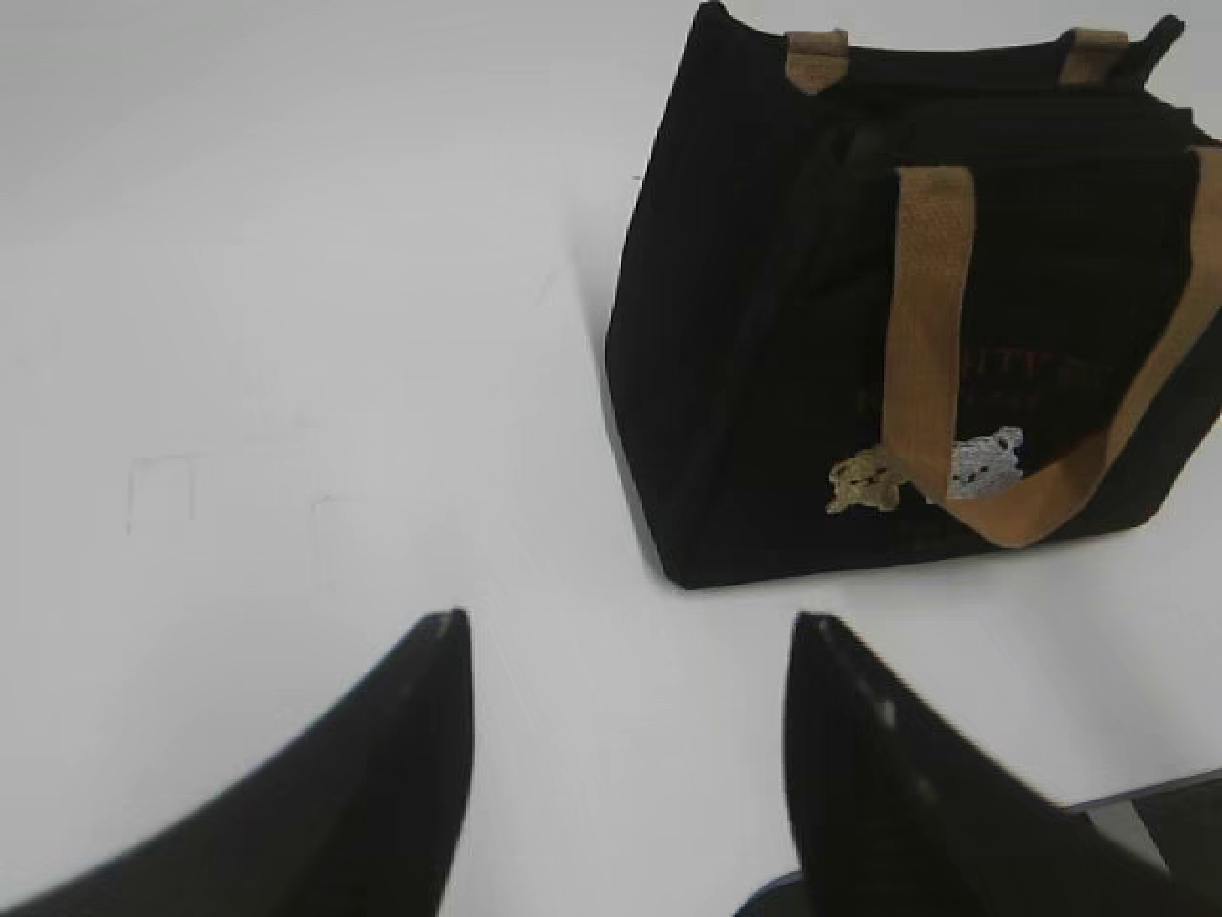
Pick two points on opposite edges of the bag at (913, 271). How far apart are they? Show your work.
True size ≈ 20.4 cm
Edge pixels: (913, 52), (913, 560)
Size in pixels = 560 - 52 = 508 px
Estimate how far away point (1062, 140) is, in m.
0.31
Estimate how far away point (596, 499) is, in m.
0.41
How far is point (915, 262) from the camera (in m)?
0.30
